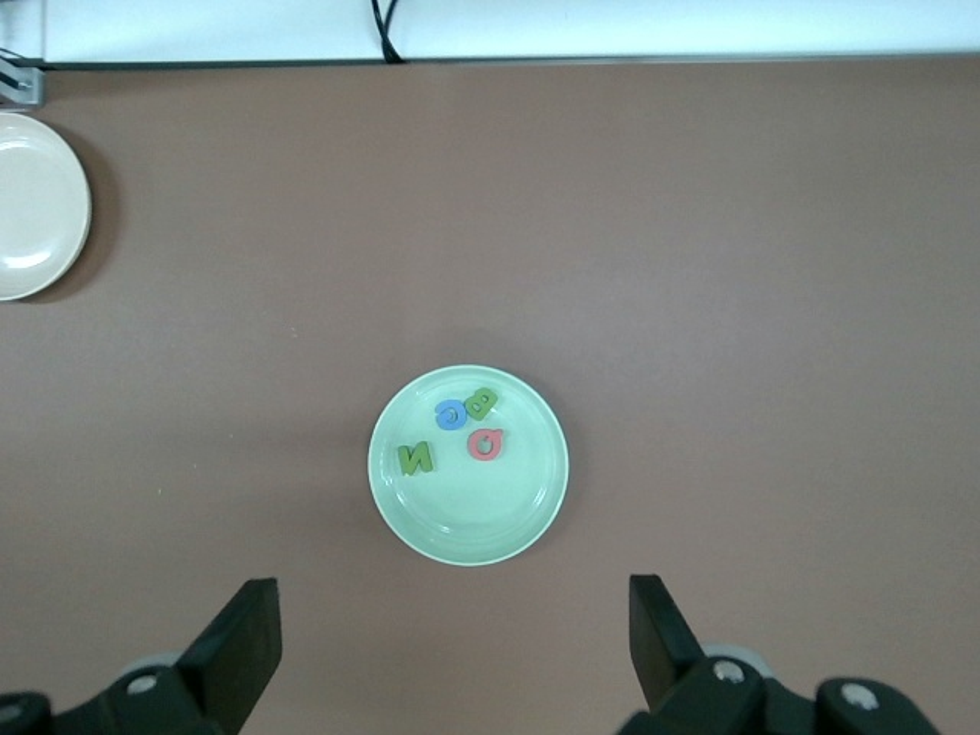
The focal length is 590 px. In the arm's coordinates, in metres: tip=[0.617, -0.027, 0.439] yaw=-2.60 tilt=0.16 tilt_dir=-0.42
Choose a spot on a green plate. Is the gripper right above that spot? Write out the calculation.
Green plate: at (475, 518)
Spot straight below the gripper: (518, 434)
Gap right in the picture: about -0.045 m
Gap up in the picture: about -0.085 m
Picture right, in the arm's axes = (cos(yaw), sin(yaw)) = (cos(-2.60), sin(-2.60)) = (-0.857, -0.516)
Picture up, in the arm's axes = (-sin(yaw), cos(yaw)) = (0.516, -0.857)
Move = gap right * picture right + gap up * picture up = -0.045 * (-0.857, -0.516) + (-0.085) * (0.516, -0.857) = (-0.005, 0.096) m
Target = tip + move = (0.617, -0.027) + (-0.005, 0.096) = (0.612, 0.069) m
Distance to move = sqrt((-0.005)^2 + 0.096^2) = 0.096 m
Lined up (within 0.02 m)? 0.096 >= 0.02, so no
